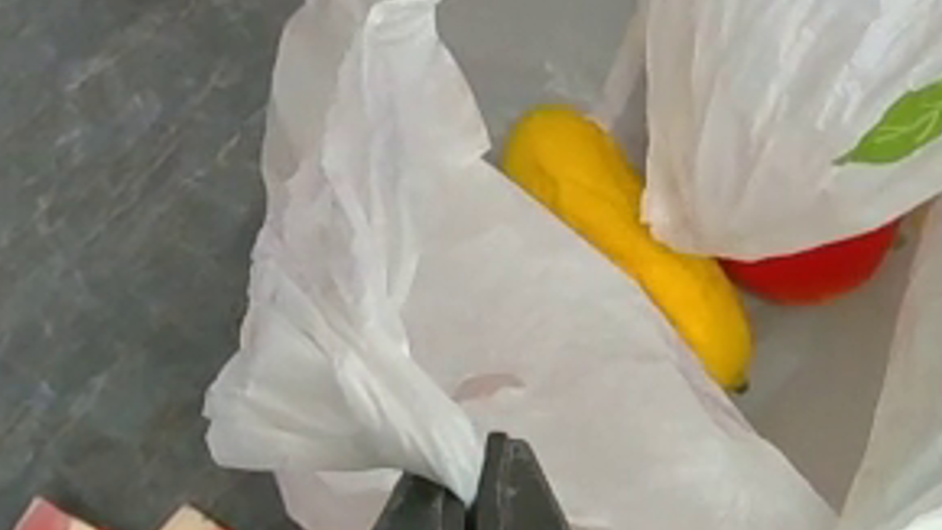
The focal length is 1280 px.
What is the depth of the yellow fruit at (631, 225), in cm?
44.1
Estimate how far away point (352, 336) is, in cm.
14.0
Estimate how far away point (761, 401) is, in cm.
46.0
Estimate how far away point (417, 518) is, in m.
0.117
